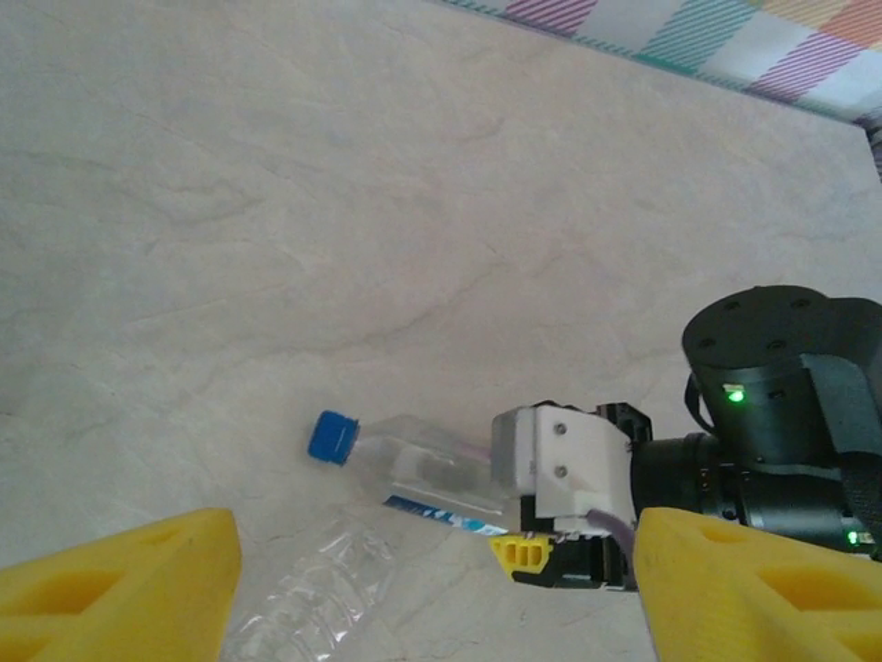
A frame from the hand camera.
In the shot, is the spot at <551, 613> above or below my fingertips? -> below
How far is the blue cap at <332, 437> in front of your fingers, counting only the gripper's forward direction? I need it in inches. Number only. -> 8
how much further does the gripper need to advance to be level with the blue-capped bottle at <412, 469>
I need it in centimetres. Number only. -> 22
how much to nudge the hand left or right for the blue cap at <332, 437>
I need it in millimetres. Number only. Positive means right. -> -61
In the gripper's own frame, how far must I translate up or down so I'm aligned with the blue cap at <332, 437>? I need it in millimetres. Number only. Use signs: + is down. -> 128
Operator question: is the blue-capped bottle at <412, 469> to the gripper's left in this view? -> yes
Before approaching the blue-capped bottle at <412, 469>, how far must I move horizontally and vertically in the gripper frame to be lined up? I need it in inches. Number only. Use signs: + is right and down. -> -1, 7
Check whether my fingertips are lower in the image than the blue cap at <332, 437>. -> yes
